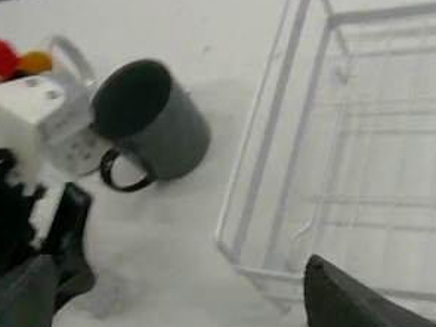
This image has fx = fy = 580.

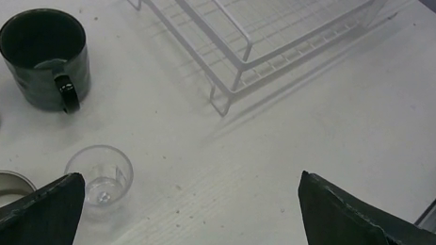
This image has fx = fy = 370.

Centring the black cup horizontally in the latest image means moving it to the right.
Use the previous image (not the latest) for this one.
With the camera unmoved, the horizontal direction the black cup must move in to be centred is right.
